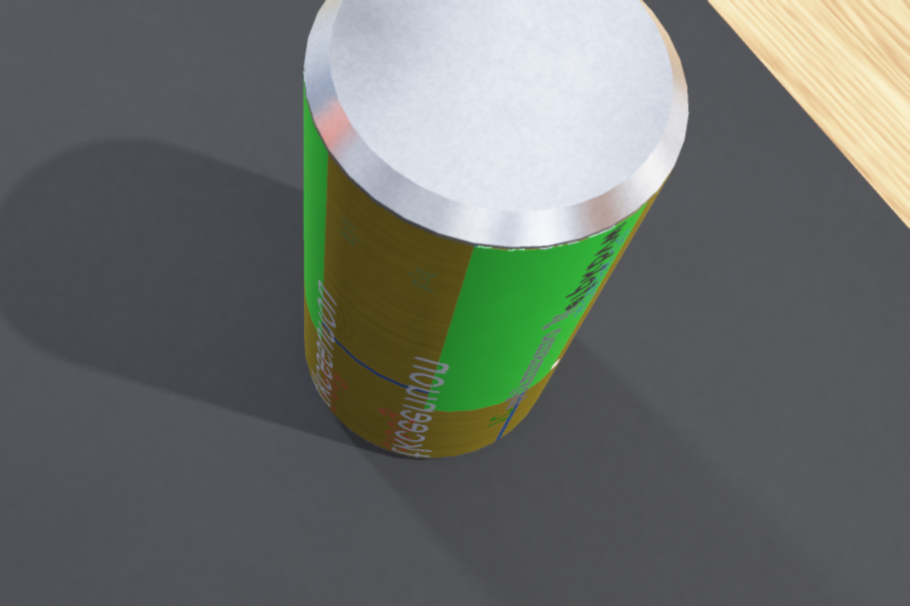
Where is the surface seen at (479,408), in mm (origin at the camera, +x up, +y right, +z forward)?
(-24, 5, 232)

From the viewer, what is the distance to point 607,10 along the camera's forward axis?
0.18 metres

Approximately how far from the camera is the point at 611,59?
0.17m

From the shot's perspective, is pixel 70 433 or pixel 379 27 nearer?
pixel 379 27

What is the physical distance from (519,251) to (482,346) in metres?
0.04

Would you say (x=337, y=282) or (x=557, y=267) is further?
(x=337, y=282)

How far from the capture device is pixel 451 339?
19.4cm

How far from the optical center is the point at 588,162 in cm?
16.5

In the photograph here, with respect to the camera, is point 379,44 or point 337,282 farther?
point 337,282

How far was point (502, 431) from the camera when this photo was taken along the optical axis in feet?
0.85

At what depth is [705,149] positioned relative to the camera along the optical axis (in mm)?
322

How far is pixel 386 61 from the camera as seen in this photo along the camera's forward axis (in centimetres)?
16.9

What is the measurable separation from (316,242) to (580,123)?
2.34 inches

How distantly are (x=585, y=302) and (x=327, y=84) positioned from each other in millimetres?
67

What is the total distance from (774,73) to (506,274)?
111.5 cm

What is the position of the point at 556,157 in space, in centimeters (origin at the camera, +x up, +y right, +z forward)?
(2.3, 1.6, 16.5)

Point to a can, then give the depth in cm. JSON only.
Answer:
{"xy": [471, 200], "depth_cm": 15.9}

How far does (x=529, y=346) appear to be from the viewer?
0.667 feet
